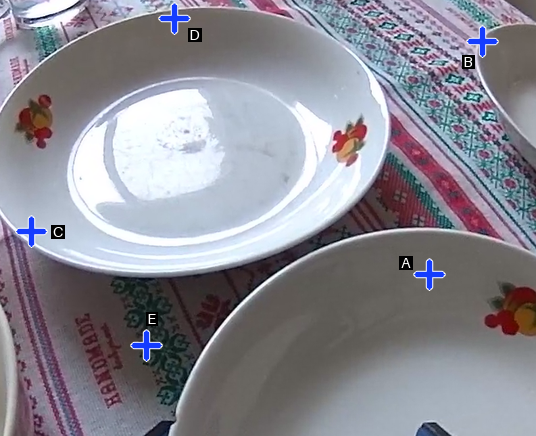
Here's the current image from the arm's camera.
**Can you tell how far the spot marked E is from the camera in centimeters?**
18.1

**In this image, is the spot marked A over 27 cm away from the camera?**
No.

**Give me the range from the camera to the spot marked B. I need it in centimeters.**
26.4

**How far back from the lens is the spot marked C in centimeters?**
17.6

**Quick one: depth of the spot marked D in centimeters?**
27.0

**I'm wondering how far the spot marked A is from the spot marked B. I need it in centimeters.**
17.3

